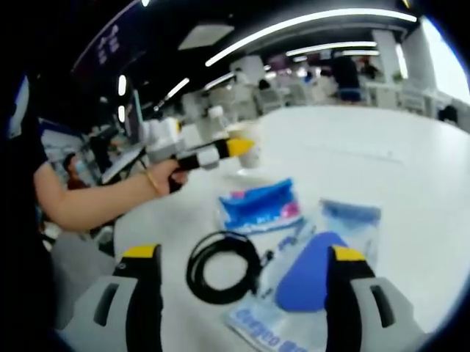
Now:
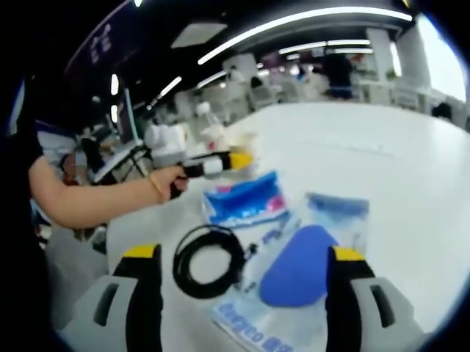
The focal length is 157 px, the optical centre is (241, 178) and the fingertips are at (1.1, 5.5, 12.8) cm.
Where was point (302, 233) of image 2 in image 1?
[317, 240]
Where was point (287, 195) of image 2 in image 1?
[302, 201]
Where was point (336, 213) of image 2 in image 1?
[350, 220]
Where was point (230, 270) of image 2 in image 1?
[247, 277]
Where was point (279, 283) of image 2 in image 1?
[295, 289]
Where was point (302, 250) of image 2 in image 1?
[317, 257]
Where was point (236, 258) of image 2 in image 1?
[253, 265]
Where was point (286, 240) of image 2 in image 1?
[301, 247]
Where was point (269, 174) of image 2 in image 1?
[284, 181]
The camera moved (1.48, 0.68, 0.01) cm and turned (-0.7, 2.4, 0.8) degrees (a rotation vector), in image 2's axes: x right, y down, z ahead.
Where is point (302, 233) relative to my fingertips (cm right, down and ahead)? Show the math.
Same point in image 1: (317, 240)
Lens distortion: too large to triangulate
Depth by eye ≈ 17.4 cm
Right of the camera ≈ 7.5 cm
Down from the camera ≈ 6.7 cm
From the fingertips = (right, down, depth) − fingertips = (7.5, 6.7, 17.4) − (1.1, 5.5, 12.8) = (6.4, 1.2, 4.6) cm
Between the fingers? no
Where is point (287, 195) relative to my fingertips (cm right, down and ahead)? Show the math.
Same point in image 1: (302, 201)
Lens distortion: small
Without the rotation = (302, 201) rotated by (0.7, -2.4, -0.8) degrees = (295, 198)
Parallax in x = 295 − 287 = 8 px, too small to triangulate
Depth by eye ≈ 25.7 cm
Right of the camera ≈ 7.7 cm
Down from the camera ≈ 2.8 cm
From the fingertips = (right, down, depth) − fingertips = (7.7, 2.8, 25.7) − (1.1, 5.5, 12.8) = (6.6, -2.7, 12.9) cm
Between the fingers? no
